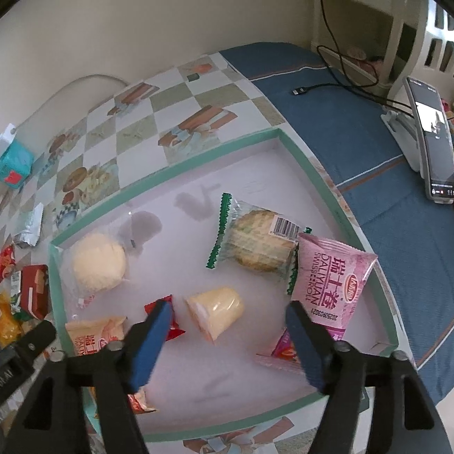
- Which way would a fan aimed from the pink swiss roll pack seen at [330, 276] at the pale jelly cup push the air, left or right as seen by the camera?
Options: right | left
- left
- If the gripper were lined up over the pale jelly cup but meant to reach the pink swiss roll pack seen at [330, 276], which way should it shift in the image, left or right?
Options: right | left
- right
